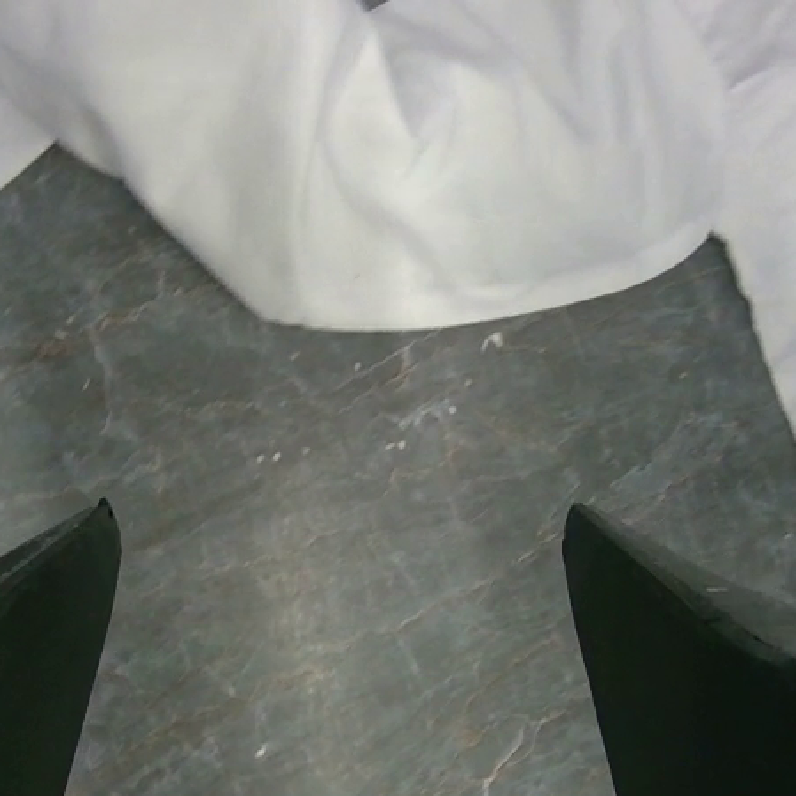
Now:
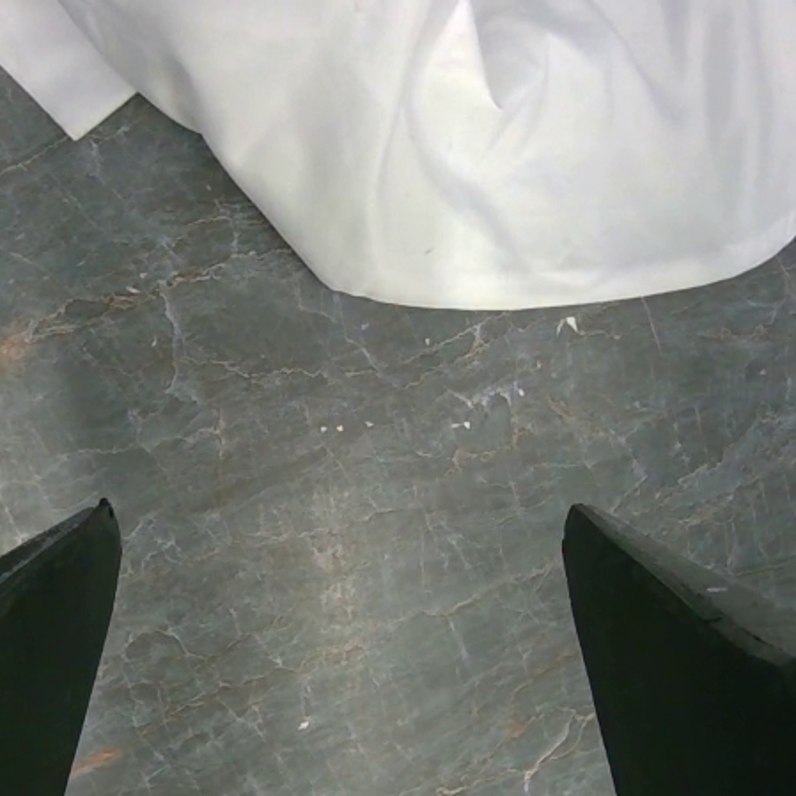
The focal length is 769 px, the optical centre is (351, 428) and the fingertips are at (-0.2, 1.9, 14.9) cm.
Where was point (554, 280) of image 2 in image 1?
[479, 296]
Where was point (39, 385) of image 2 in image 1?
out of view
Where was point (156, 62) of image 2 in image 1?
[73, 111]
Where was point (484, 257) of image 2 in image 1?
[411, 279]
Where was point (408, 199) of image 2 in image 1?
[332, 228]
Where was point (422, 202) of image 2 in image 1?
[346, 230]
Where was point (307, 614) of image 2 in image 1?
[256, 642]
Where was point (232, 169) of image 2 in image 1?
[155, 210]
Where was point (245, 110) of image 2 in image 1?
[165, 153]
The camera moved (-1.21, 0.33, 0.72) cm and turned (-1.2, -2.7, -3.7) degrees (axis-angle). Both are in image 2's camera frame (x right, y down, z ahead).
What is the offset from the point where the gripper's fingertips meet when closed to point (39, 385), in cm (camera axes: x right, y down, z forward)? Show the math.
Match in image 1: out of view, so can't triangulate
Depth by eye: about 29.2 cm
Right of the camera = (x - centre x) * depth / focal length = (39 - 351) * 29.2 / 769 = -11.8 cm
Down from the camera = (y - centre y) * depth / focal length = (385 - 428) * 29.2 / 769 = -1.6 cm
Offset = (right, down, depth) - fingertips = (-11.8, -1.6, 29.2) - (-0.2, 1.9, 14.9) = (-11.6, -3.5, 14.3) cm
Is that point where the fingertips would close? no
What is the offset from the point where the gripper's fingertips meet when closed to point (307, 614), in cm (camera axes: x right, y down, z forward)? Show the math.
Match in image 1: (256, 642)
Lens distortion: small
Without the rotation = (256, 642) rotated by (1.2, 2.7, 3.7) degrees = (280, 618)
Shift in x = 280 - 307 = -27 px
Pixels from centre = 280 - 351 = -71 px
Depth = (focal length * move right - pixels from centre * move ahead) / shift = (769 * (-1.21) - (-71) * 0.72) / (-27) = (-930.49 - (-51.12)) / (-27) = -879.37 / (-27) = 32.6 cm
Right of the camera = (x - centre x) * depth / focal length = (307 - 351) * 32.6 / 769 = -1.9 cm
Down from the camera = (y - centre y) * depth / focal length = (614 - 428) * 32.6 / 769 = 7.9 cm
Offset = (right, down, depth) - fingertips = (-1.9, 7.9, 32.6) - (-0.2, 1.9, 14.9) = (-1.7, 6.0, 17.7) cm
Is that point where the fingertips would close? no
